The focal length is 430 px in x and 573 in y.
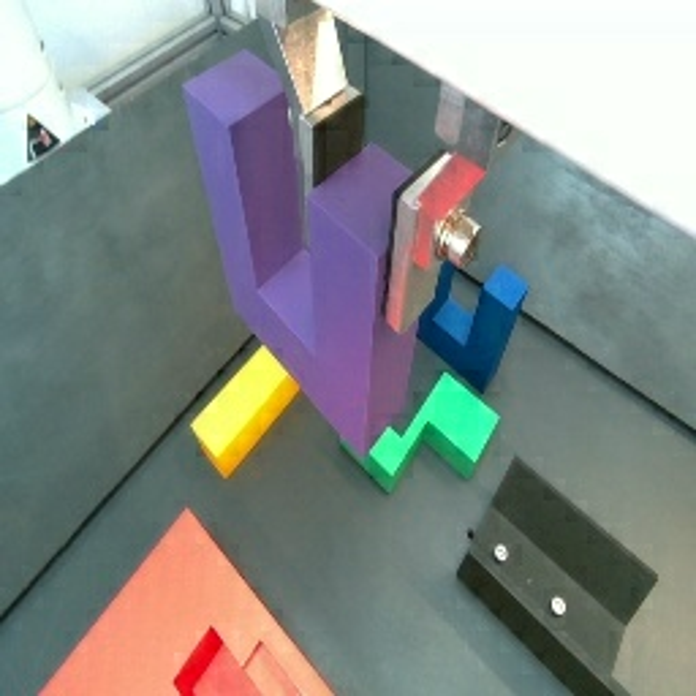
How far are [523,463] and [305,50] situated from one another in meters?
0.319

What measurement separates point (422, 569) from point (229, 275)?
0.813 feet

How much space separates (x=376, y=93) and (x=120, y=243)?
0.327 m

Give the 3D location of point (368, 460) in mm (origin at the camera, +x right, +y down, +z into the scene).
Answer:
(26, 74, 385)

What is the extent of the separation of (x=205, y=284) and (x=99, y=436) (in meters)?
0.146

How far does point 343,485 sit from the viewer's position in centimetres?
39.5

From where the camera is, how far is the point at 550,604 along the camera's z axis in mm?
337

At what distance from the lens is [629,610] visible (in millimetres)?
329

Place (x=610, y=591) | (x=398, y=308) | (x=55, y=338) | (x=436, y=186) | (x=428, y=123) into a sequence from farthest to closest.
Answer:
(x=428, y=123) → (x=55, y=338) → (x=610, y=591) → (x=398, y=308) → (x=436, y=186)

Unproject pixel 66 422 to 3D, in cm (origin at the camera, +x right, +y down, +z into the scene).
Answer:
(-23.7, 4.7, 36.6)

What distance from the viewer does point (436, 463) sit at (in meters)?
0.404

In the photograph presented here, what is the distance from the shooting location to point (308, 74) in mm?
134

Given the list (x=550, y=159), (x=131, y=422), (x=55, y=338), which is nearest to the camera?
(x=55, y=338)

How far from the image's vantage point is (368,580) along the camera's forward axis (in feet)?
1.172

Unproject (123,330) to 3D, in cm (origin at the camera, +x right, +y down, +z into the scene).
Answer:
(-20.0, -1.4, 39.2)

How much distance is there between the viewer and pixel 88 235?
0.375 metres

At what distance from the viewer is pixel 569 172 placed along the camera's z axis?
0.434m

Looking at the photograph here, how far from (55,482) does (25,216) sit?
17.0 cm

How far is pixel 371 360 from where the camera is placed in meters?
0.164

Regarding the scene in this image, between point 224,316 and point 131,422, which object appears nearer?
point 131,422

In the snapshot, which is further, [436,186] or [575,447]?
[575,447]

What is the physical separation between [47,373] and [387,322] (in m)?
0.333

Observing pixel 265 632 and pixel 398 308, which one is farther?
pixel 265 632
